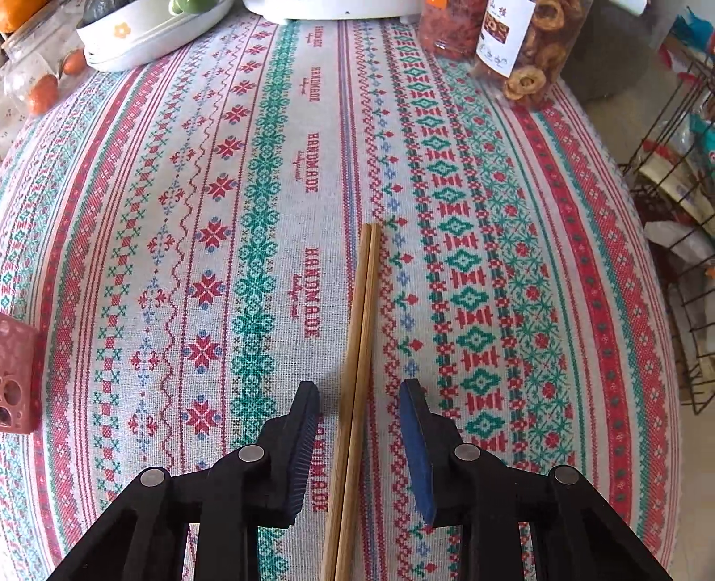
- Say the depth of the surface at column 548, row 396. Use a full sentence.
- The distance between the lens and the surface at column 548, row 396 is 12.1 centimetres.
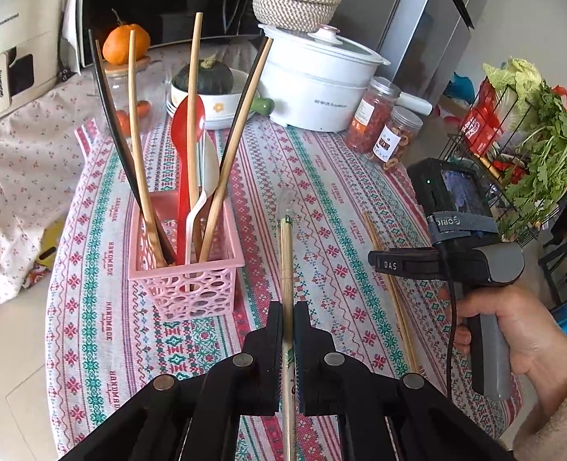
- Say the depth of the surface at column 165, row 184. Use a full sentence.
- The distance between the lens and the surface at column 165, row 184 is 32.2 centimetres.
